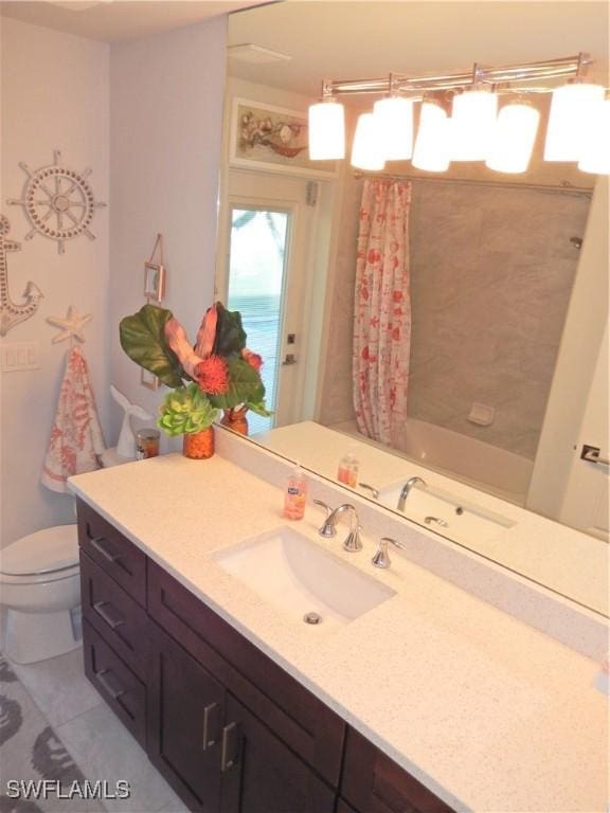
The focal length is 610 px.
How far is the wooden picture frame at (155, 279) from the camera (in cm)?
227.7
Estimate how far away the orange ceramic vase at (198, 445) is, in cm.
207.4
